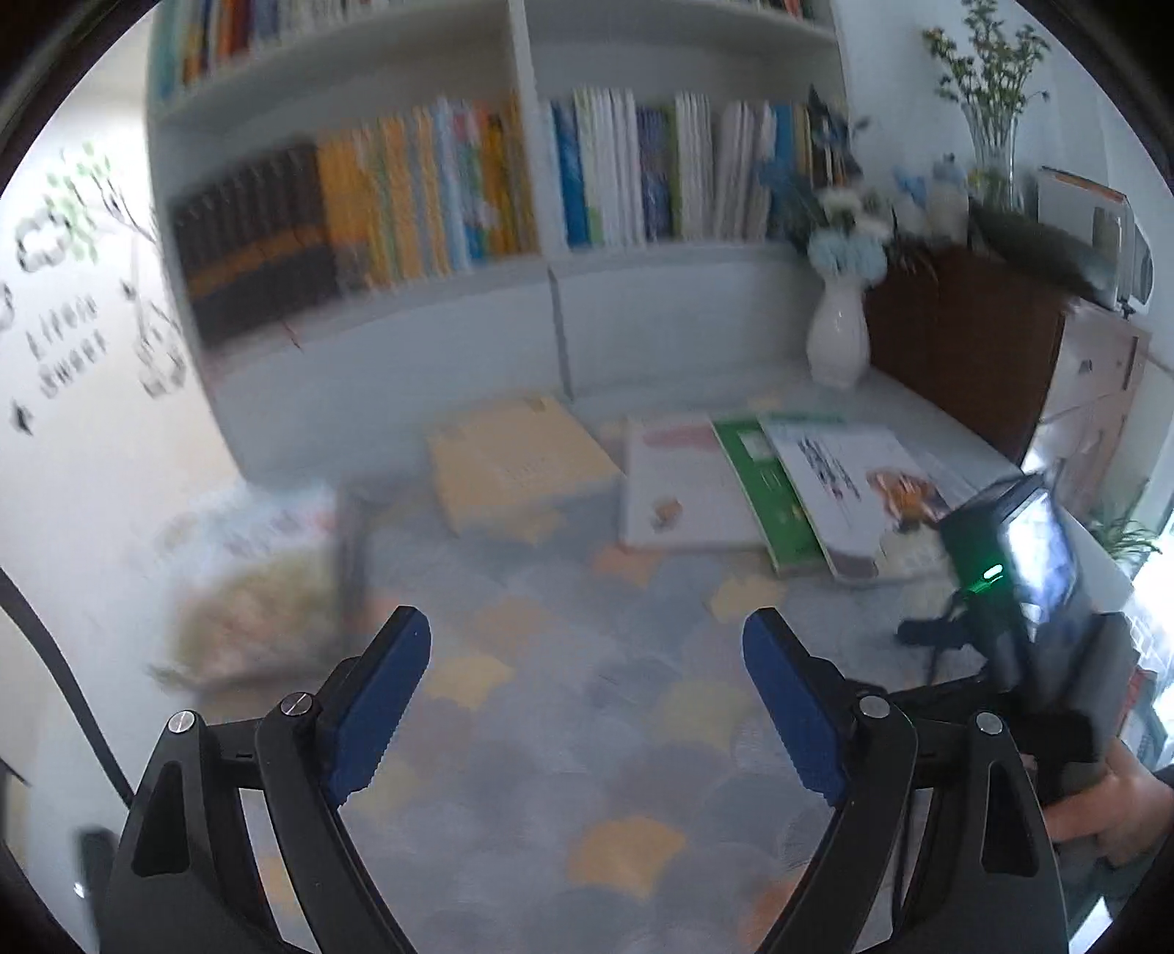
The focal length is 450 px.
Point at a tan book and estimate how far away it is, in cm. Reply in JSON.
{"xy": [507, 459], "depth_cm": 45.8}
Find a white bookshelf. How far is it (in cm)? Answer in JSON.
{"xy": [735, 299], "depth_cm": 56.5}
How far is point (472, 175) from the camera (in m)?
0.44
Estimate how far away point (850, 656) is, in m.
0.23
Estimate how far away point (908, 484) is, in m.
0.34
